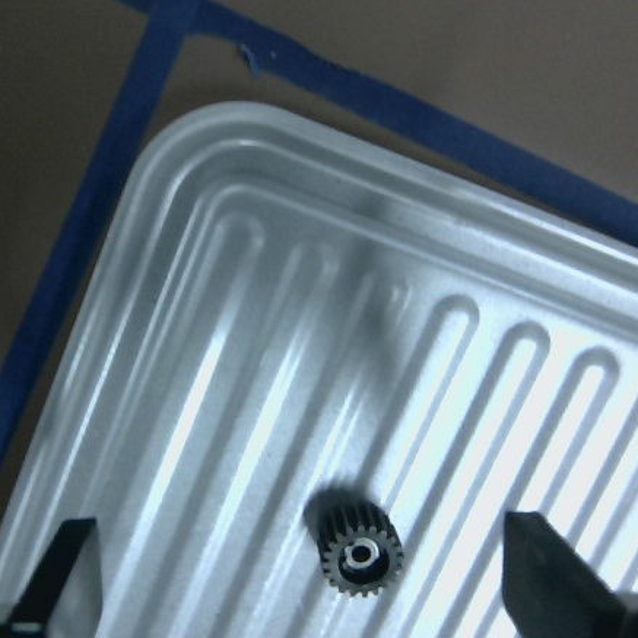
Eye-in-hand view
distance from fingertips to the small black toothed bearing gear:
1.0 inches
